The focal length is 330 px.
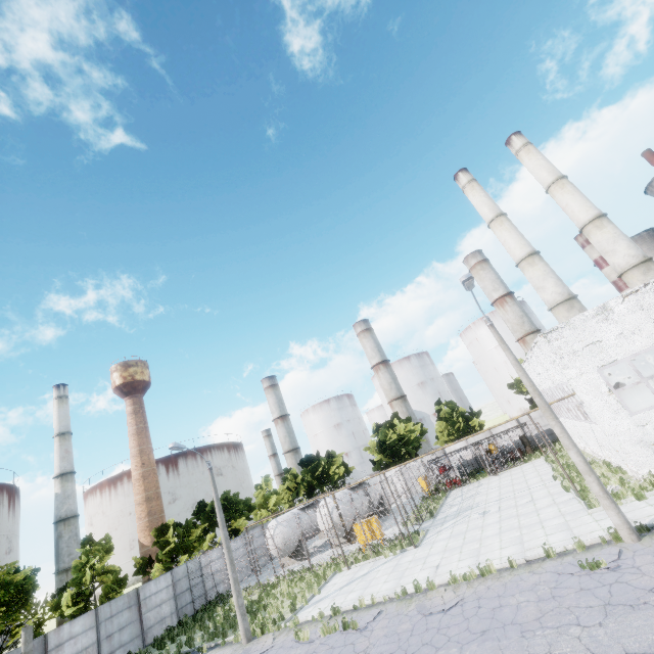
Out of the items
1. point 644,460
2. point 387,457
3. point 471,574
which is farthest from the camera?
point 387,457

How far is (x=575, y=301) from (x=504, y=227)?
11.3 metres

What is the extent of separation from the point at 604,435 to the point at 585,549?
7.91 m

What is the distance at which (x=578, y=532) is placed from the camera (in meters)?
13.1

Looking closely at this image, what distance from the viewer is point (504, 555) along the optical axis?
13867mm

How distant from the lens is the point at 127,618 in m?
23.2

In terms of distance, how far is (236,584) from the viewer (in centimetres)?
1722

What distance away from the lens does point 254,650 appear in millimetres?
15016

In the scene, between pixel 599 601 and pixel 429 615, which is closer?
pixel 599 601

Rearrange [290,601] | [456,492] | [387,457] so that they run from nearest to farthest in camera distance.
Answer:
[290,601], [456,492], [387,457]

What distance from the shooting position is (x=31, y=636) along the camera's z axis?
16156 mm

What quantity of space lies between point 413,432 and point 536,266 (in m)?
25.5

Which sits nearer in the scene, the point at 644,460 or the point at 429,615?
the point at 429,615

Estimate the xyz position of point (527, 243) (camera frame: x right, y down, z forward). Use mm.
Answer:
(22682, -9408, 36938)

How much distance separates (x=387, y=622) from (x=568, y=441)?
9.64 metres

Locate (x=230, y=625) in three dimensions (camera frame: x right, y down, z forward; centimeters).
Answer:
(-574, 1777, 1944)

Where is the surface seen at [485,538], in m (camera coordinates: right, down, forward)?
(8.08, 10.73, 16.62)

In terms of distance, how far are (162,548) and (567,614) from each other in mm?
32138

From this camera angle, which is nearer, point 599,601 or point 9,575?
point 599,601

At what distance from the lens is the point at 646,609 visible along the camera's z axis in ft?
25.9

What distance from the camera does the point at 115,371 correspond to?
69250 millimetres

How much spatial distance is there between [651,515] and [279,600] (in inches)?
787

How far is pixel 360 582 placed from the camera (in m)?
17.9
